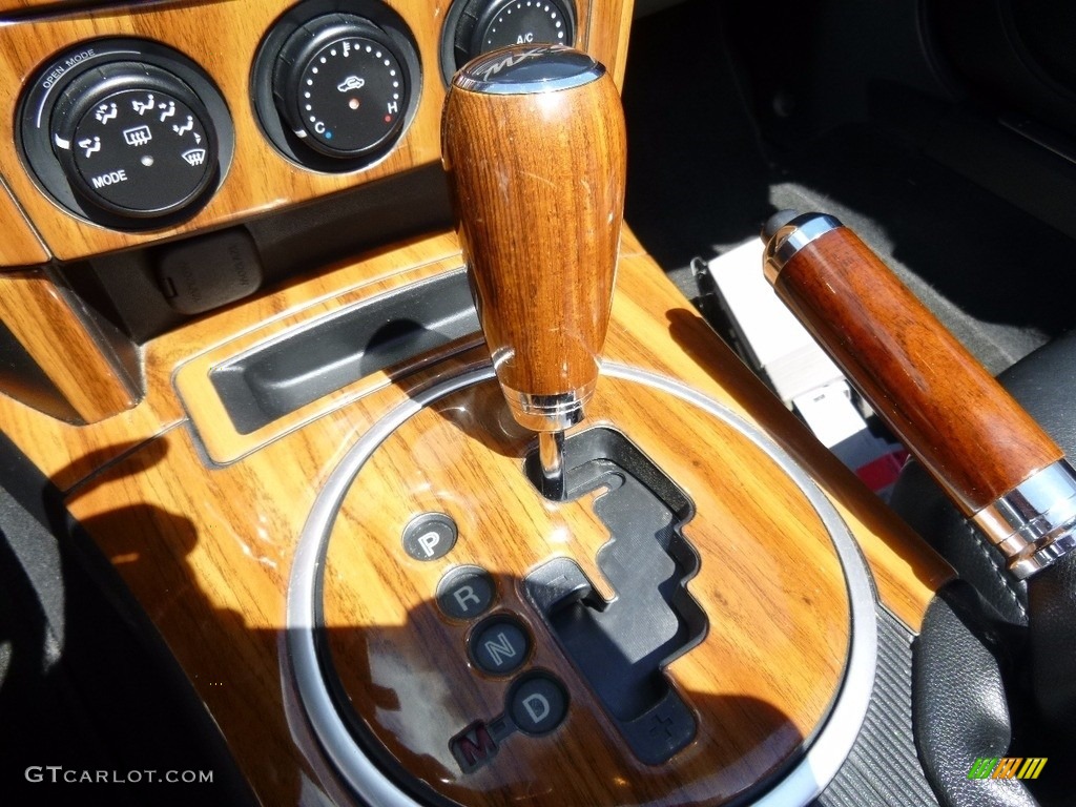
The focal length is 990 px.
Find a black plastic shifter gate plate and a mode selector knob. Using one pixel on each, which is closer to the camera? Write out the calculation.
Black plastic shifter gate plate: pixel (640, 593), depth ≈ 32.1 cm
Mode selector knob: pixel (133, 141), depth ≈ 28.8 cm
Depths: 28.8 < 32.1
Answer: mode selector knob
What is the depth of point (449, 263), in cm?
40.2
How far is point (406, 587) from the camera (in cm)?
30.6
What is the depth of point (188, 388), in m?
0.356
